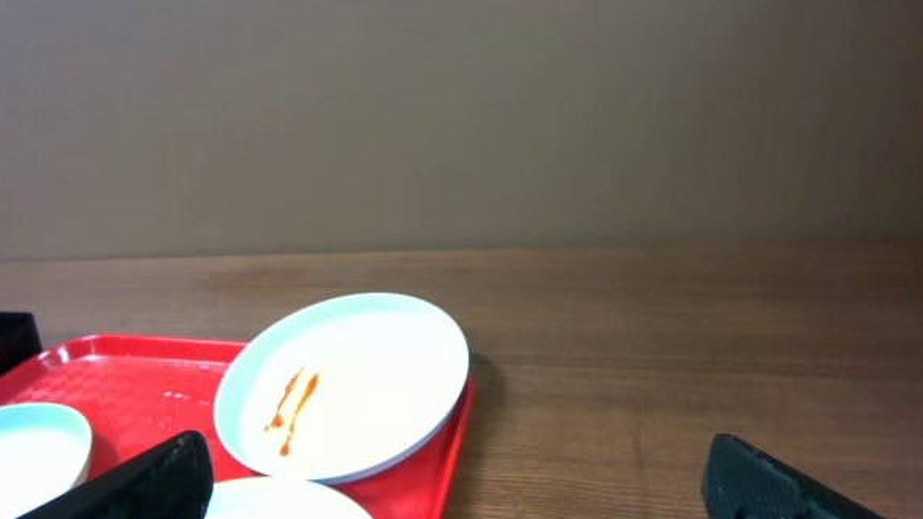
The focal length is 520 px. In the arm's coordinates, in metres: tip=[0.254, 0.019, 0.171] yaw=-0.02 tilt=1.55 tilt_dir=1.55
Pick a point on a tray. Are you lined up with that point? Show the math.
Tray: at (140, 382)
Where the gripper would land if lowered vertically: below the picture
Offset right in the picture: about -0.285 m
Offset up in the picture: about 0.272 m
Picture right, in the arm's axes = (cos(yaw), sin(yaw)) = (cos(-0.02), sin(-0.02)) = (1.000, -0.020)
Picture up, in the arm's axes = (-sin(yaw), cos(yaw)) = (0.020, 1.000)
Move = offset right * picture right + offset up * picture up = -0.285 * (1.000, -0.020) + 0.272 * (0.020, 1.000) = (-0.280, 0.278) m
Goal = tip + move = (0.254, 0.019) + (-0.280, 0.278) = (-0.026, 0.297) m
Distance to move = sqrt((-0.280)^2 + 0.278^2) = 0.395 m
Lined up (within 0.02 m)? 0.395 >= 0.02, so no
